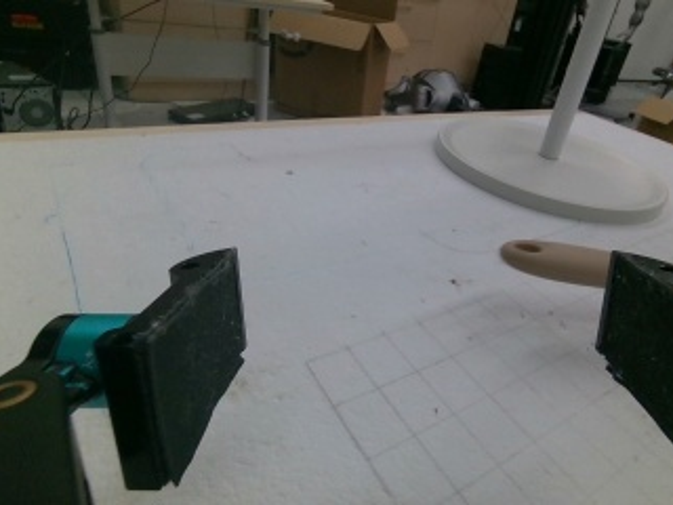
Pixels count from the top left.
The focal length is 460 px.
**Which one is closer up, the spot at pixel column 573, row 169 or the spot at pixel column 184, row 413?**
The spot at pixel column 184, row 413.

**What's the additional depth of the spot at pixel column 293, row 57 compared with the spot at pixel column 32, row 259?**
2.090 m.

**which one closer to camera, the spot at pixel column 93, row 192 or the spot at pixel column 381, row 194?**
The spot at pixel column 93, row 192.

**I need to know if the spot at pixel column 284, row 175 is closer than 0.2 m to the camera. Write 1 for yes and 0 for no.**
0

